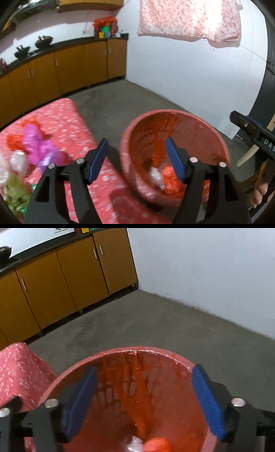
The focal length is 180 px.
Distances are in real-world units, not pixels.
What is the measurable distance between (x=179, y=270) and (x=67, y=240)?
1030 mm

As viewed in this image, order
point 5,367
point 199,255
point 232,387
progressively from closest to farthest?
point 5,367 < point 232,387 < point 199,255

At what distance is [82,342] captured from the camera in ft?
4.407

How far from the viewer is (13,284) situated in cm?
120.7

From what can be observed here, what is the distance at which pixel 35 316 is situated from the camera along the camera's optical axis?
1.448 m

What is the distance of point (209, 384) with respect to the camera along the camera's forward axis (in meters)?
0.095

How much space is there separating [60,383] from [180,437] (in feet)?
0.858

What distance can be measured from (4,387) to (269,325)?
123.1 centimetres

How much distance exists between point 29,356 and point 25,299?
1.176 metres

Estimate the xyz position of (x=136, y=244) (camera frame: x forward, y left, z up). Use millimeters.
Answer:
(1544, 12, 931)

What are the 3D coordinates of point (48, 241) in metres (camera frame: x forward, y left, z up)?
(1.618, 1.058, 1.111)

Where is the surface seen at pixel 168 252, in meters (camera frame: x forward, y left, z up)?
(1.261, -0.244, 0.696)

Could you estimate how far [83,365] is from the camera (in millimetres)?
322

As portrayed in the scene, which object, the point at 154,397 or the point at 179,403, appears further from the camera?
the point at 154,397

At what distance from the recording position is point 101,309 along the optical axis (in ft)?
5.772

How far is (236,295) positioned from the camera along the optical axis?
954 mm

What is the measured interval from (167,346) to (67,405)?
1.027m

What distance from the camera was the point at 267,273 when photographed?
0.695 meters

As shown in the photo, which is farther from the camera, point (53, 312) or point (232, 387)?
point (53, 312)

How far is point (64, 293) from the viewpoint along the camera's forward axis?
59.74 inches

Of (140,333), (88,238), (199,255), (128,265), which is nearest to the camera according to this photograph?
(199,255)

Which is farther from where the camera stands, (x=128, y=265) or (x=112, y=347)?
(x=128, y=265)

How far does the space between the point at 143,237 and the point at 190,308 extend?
78.9 centimetres
